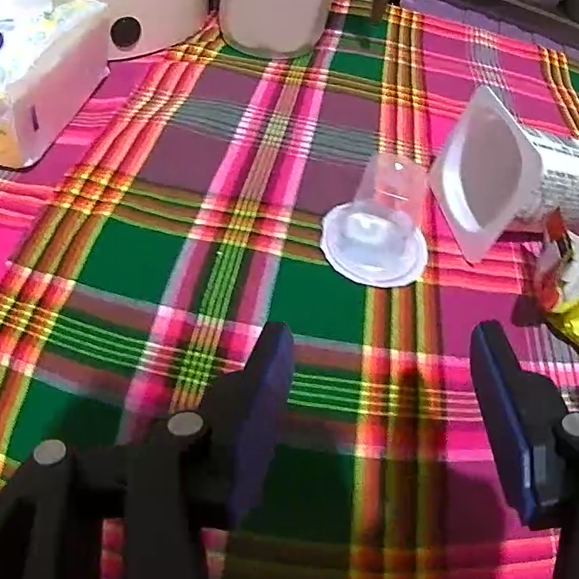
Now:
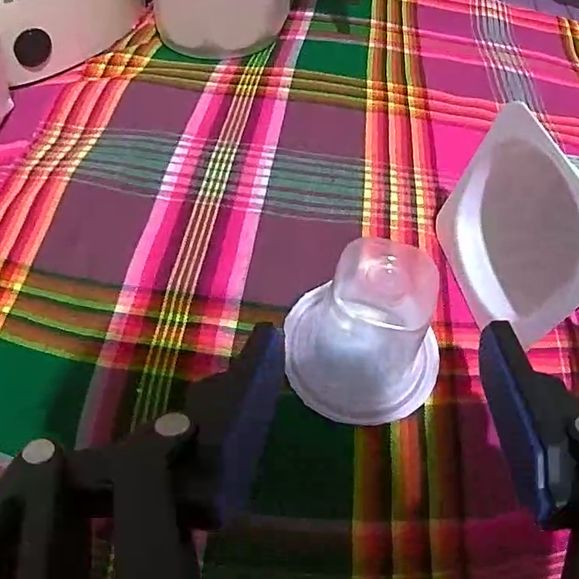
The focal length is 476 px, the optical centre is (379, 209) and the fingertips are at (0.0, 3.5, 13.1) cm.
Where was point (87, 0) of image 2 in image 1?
[172, 1]
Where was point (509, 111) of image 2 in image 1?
[481, 92]
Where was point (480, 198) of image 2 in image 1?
[460, 154]
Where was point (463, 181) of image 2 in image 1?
[448, 142]
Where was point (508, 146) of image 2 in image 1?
[480, 116]
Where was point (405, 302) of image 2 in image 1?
[404, 213]
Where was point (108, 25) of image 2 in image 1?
[184, 24]
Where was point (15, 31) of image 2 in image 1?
[114, 17]
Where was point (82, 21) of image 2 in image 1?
[166, 17]
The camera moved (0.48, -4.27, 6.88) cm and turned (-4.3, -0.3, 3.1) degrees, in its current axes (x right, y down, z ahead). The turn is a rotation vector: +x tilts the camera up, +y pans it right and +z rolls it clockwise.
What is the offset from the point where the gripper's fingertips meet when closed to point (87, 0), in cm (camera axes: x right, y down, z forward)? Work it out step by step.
Same point in image 1: (172, 1)
Lens distortion: too large to triangulate
Depth by eye ~ 18.5 cm
Right of the camera ~ -14.3 cm
Down from the camera ~ -10.3 cm
From the fingertips = (right, down, depth) - fingertips = (-14.3, -10.3, 18.5) - (0.0, 3.5, 13.1) = (-14.3, -13.8, 5.4) cm
Is that point where the fingertips would close? no
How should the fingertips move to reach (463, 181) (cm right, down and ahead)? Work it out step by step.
Same point in image 1: (448, 142)
Lens distortion: small
Corrected for the turn = (448, 142) rotated by (4.3, 0.3, -3.1) degrees = (447, 101)
Shift in y = 101 - 181 = -80 px
Pixels from centre = 101 - 209 = -108 px
Depth = (focal length * move down - pixels from centre * move ahead) / shift = (476 * (-4.27) - (-108) * 6.88) / (-80) = (-2032.52 - (-743.04)) / (-80) = -1289.48 / (-80) = 16.1 cm
Right of the camera = (x - centre x) * depth / focal length = (463 - 379) * 16.1 / 476 = 2.8 cm
Down from the camera = (y - centre y) * depth / focal length = (181 - 209) * 16.1 / 476 = -0.9 cm
From the fingertips = (right, down, depth) - fingertips = (2.8, -0.9, 16.1) - (0.0, 3.5, 13.1) = (2.8, -4.4, 3.0) cm
Is that point where the fingertips would close? no
